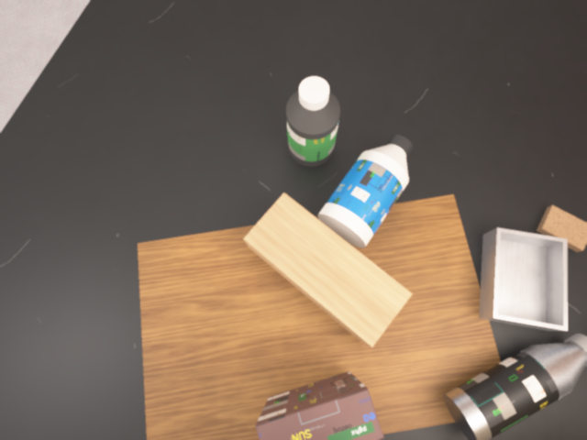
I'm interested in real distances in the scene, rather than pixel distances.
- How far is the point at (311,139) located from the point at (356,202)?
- 8.3 cm
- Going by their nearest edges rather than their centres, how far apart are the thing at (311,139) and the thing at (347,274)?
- 5.7 cm
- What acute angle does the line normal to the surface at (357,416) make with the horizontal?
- 90 degrees
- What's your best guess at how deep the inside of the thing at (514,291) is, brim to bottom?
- 3.0 cm
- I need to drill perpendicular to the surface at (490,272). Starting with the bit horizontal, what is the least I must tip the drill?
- 0 degrees
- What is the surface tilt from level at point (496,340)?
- 3 degrees
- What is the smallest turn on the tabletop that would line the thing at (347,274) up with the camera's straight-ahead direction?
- 46 degrees
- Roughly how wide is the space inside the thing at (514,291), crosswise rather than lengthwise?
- 6.7 cm
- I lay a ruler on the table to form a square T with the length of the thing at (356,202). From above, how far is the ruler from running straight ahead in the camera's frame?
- 55 degrees
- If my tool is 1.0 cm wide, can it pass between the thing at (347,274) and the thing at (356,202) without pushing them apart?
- No
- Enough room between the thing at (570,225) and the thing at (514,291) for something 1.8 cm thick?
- No
